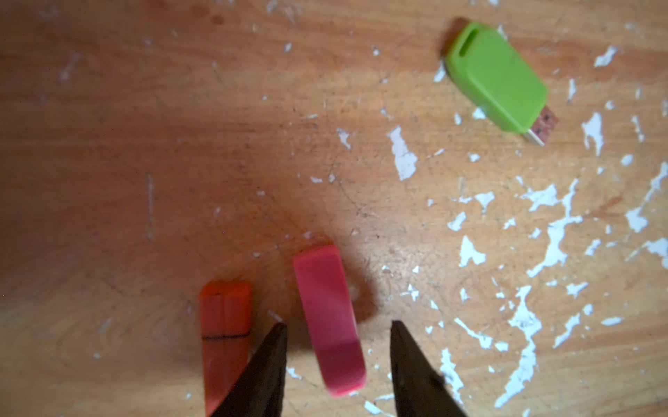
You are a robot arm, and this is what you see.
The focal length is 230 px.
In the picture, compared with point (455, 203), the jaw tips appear lower.
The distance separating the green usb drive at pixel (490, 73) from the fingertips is 11.0 centimetres.
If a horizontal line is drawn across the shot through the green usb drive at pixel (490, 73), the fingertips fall below it.
